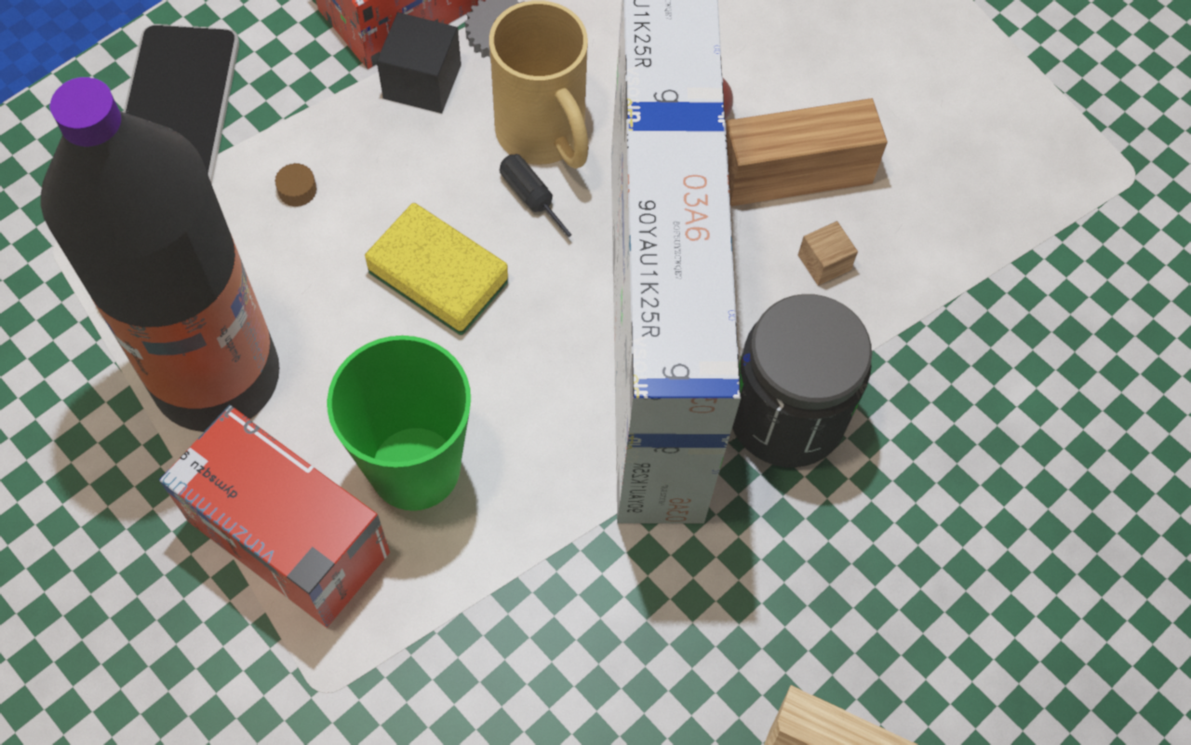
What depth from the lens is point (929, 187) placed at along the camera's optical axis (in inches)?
42.04

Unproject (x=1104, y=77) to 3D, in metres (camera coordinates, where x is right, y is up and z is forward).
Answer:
(0.391, 0.226, 1.115)

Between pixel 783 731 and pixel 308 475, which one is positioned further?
pixel 308 475

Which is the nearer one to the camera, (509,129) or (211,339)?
(211,339)

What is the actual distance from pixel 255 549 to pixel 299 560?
27 millimetres

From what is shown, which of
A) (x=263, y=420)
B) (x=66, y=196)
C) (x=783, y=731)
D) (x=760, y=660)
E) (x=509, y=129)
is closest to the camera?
(x=783, y=731)

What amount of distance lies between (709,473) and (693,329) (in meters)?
0.120

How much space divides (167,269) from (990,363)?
55.6 centimetres

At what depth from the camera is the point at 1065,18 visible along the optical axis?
1.139 metres

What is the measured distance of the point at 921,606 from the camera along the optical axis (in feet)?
3.063

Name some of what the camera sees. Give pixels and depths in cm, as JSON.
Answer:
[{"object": "box", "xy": [671, 263], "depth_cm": 80.2}, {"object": "cup", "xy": [403, 417], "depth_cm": 95.7}]

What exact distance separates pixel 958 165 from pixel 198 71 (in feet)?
1.871

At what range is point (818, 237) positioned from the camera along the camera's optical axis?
101.4cm

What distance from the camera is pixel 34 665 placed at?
0.901 metres

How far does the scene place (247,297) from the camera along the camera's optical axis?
34.88 inches

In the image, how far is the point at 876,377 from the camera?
100.2 cm

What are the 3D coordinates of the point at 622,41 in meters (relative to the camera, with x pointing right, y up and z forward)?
(0.017, 0.204, 0.893)

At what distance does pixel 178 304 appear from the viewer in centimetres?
81.4
